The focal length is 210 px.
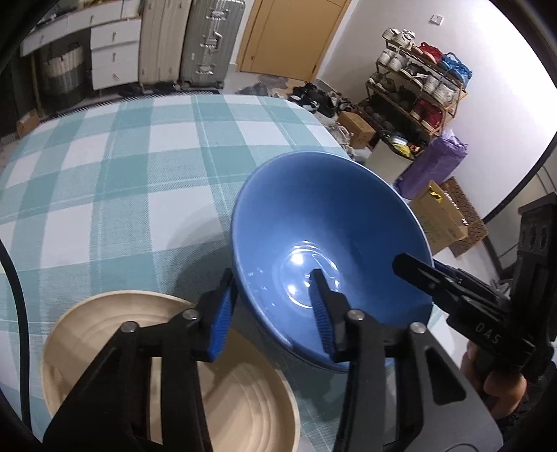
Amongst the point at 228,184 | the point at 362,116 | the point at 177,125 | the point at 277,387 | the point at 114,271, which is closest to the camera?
the point at 277,387

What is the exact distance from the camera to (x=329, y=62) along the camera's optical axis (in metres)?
2.318

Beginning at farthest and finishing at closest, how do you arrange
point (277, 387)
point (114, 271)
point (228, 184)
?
point (228, 184)
point (114, 271)
point (277, 387)

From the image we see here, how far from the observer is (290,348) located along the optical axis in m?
0.082

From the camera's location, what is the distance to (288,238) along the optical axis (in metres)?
0.174

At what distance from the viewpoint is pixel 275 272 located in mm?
159

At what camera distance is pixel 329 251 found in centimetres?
18.7

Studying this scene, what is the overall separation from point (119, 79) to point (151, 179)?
5.407 ft

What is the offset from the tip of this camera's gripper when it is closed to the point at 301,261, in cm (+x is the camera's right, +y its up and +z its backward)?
(2.4, -0.2, -4.6)

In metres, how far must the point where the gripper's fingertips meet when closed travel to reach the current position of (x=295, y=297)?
0.045

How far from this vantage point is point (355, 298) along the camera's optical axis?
0.170m

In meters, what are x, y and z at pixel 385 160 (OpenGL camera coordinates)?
(0.768, 0.392, -1.276)

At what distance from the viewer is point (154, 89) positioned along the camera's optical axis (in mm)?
1347

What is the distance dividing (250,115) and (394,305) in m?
0.450

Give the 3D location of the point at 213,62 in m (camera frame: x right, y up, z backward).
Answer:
(-0.469, 1.230, -1.303)

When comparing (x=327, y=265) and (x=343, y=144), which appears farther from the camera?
(x=343, y=144)

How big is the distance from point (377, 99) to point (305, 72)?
3.949 ft

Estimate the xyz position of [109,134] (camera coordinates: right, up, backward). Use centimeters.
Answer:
(-30.2, 15.4, -28.5)

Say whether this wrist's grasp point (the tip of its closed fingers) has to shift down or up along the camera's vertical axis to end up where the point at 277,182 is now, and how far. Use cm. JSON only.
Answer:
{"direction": "up", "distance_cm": 6.1}

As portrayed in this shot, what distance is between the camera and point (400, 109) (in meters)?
1.385

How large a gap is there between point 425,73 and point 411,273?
191.5cm

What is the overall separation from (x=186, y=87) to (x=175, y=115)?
4.700 ft

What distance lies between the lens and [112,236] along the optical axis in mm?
197

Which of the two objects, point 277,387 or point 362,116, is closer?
point 277,387

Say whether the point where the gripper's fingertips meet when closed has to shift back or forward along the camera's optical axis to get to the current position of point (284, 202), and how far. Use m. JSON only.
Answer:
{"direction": "forward", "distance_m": 0.037}

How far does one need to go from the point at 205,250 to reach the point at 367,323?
19.7 centimetres

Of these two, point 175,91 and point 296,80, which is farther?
point 296,80
